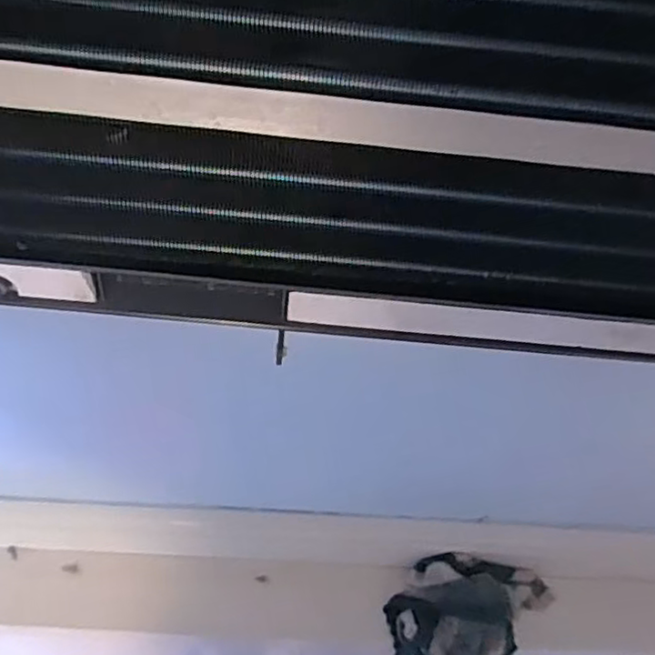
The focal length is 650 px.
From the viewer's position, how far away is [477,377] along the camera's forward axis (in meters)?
0.955

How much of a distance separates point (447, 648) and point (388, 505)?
1.108 ft

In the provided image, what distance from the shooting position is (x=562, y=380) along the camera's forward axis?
0.875 metres

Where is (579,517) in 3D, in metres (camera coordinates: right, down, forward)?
(0.350, 0.262, 0.906)

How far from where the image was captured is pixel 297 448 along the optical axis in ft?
3.434

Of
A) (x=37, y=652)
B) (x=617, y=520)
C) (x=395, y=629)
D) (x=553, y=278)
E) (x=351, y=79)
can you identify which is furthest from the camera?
(x=37, y=652)

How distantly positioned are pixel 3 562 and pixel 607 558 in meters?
0.771

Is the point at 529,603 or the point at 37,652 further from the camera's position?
the point at 37,652

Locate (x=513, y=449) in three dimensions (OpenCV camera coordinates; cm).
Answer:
(26.9, 17.6, 94.2)

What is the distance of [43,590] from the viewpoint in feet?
2.388

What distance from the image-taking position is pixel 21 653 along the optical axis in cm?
100.6

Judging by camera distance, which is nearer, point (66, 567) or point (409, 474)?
point (66, 567)

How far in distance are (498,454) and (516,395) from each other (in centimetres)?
9.7

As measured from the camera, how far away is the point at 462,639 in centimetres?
71.7

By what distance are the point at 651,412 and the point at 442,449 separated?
0.314 m

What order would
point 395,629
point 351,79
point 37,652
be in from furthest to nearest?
point 37,652
point 395,629
point 351,79

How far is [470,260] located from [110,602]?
0.671m

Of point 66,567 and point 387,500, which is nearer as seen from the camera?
point 66,567

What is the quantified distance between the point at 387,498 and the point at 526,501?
21.4cm

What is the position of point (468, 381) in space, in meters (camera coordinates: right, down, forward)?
(0.210, 0.080, 0.967)

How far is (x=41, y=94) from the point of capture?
9.25 inches

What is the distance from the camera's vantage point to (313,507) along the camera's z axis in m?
1.041

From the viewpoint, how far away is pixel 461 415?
979 millimetres
